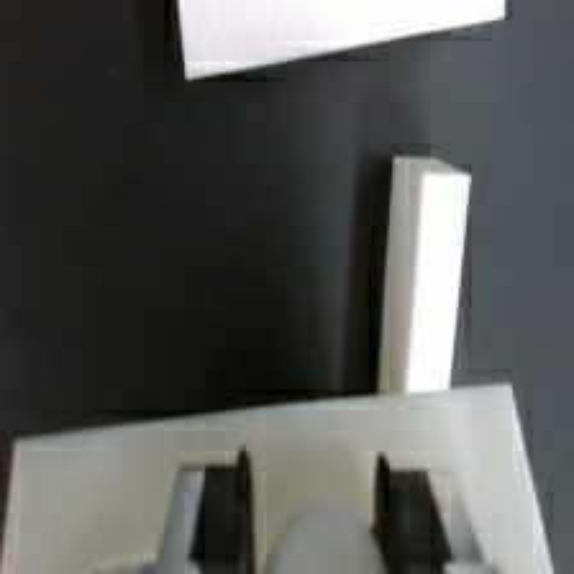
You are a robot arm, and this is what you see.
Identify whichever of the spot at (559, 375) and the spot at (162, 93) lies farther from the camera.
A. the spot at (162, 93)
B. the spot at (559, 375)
B
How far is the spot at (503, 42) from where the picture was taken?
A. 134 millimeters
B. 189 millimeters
B
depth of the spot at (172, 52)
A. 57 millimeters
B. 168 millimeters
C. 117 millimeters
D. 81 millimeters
B
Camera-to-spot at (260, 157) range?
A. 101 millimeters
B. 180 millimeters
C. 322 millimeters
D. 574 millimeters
B
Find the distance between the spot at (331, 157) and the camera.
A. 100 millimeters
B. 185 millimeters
B
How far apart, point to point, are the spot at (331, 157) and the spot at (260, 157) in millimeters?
33 millimeters
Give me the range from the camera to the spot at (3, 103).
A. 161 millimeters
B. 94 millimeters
A
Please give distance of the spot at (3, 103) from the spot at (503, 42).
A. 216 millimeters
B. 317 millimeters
A
